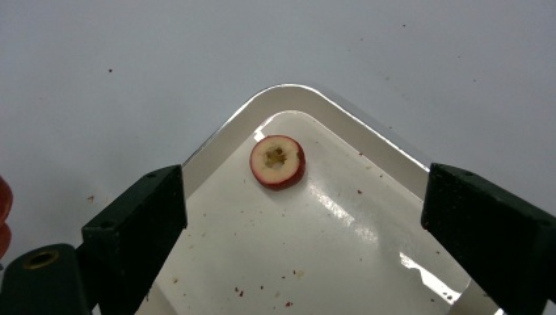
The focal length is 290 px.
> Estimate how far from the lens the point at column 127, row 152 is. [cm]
That's 19.2 cm.
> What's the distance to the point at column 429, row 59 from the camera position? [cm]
Approximately 17.3 cm.
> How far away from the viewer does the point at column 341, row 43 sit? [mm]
Looks like 189 mm.
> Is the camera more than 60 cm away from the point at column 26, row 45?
No.
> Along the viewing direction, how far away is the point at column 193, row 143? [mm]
About 185 mm from the camera.
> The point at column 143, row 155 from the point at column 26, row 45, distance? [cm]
Looks like 17.8 cm.
